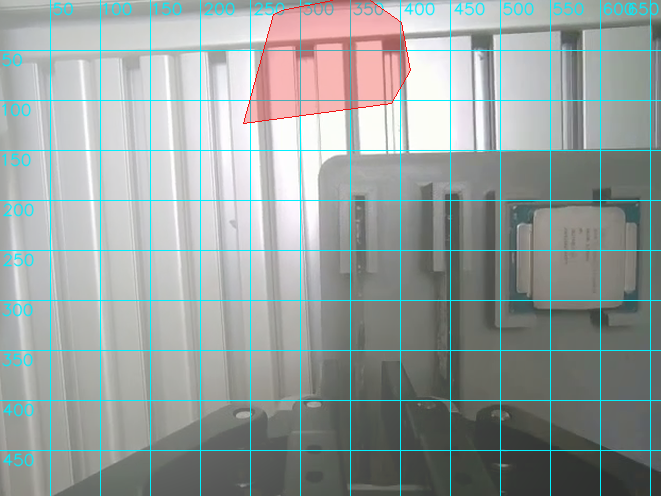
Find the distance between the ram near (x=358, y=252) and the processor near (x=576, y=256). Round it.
9cm
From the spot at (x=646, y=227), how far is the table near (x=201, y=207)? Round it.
19cm
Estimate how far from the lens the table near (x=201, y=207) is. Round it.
20cm
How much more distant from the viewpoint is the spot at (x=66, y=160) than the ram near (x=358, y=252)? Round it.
3cm
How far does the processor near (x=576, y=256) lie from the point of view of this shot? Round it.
17cm
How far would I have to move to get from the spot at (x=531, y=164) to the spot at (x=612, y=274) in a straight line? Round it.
6cm
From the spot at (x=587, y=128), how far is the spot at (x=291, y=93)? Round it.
14cm
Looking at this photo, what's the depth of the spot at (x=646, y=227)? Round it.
17cm
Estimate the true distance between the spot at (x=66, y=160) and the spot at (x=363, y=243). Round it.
15cm
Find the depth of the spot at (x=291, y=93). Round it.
19cm
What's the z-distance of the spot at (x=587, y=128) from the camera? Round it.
19cm
